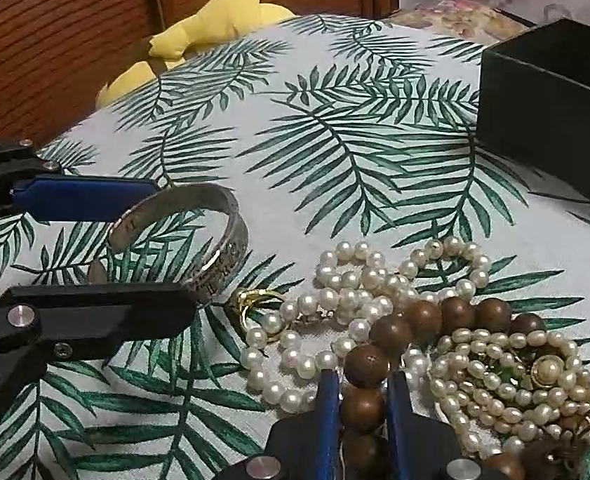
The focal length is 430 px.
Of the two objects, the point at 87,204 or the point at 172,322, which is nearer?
the point at 172,322

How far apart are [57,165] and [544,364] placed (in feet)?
0.621

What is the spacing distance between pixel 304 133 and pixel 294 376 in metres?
0.159

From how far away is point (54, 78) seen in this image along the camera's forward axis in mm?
766

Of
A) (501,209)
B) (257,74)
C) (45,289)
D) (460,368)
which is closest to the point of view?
(45,289)

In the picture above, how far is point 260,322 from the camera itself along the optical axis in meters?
0.165

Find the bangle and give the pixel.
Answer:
(225, 245)

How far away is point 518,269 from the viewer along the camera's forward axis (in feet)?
0.531

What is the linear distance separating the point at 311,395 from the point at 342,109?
19.6 centimetres

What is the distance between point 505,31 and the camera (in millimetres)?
1138

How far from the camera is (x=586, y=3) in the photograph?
4.641 feet

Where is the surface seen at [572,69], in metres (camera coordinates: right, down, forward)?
(0.194, -0.130, 0.249)

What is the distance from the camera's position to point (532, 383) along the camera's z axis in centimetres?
11.5

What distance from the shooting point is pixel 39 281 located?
0.208 meters

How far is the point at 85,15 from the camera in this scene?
74.8 centimetres

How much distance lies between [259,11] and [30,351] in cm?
70.7

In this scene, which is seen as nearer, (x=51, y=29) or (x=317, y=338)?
(x=317, y=338)

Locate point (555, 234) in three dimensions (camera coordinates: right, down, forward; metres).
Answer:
(0.118, -0.004, 0.172)
